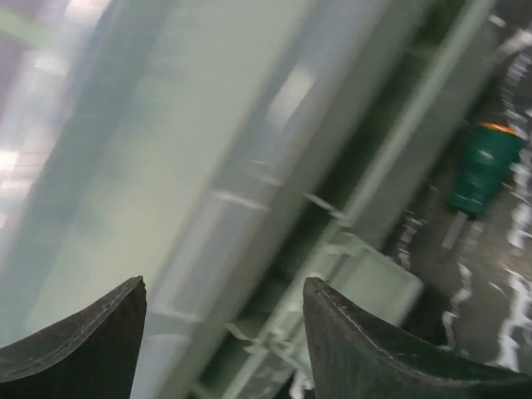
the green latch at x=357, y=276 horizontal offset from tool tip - 8.0 centimetres right
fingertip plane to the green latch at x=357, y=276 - 5.6 centimetres
